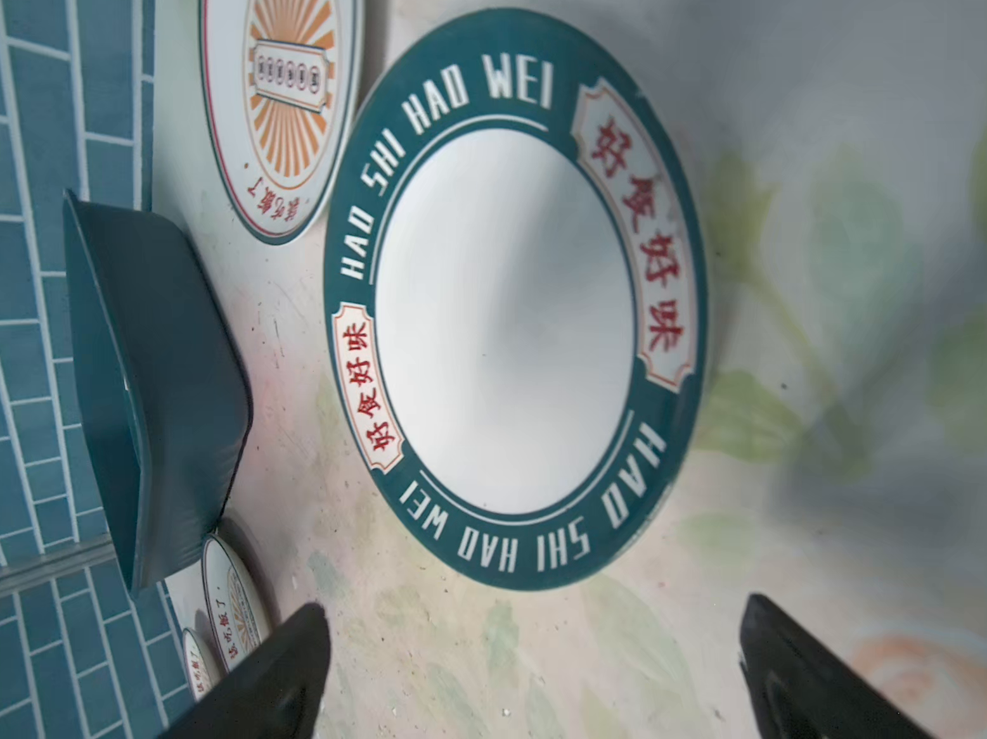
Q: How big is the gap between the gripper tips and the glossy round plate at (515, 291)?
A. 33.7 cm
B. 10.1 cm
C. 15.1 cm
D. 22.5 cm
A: B
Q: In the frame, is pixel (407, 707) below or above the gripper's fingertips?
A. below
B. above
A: A
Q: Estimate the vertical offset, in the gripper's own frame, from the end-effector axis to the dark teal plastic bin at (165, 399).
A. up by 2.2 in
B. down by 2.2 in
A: B
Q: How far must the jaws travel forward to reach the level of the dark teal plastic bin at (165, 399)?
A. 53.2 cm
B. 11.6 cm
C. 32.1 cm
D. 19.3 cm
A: D
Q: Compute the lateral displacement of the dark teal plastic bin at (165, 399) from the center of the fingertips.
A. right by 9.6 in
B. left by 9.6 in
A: B
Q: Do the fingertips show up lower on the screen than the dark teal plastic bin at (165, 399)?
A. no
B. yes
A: B
